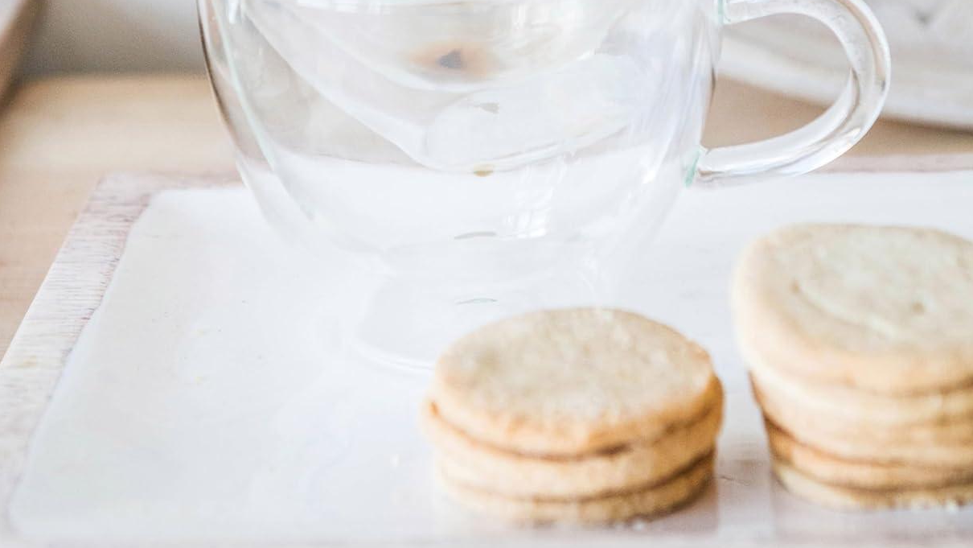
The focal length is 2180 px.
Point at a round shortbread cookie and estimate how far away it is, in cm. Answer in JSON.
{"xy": [573, 468], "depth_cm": 35.4}
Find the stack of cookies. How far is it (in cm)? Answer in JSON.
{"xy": [892, 365], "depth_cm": 34.9}
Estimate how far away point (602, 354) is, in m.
0.373
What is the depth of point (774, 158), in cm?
42.9
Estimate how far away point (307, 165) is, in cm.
42.2
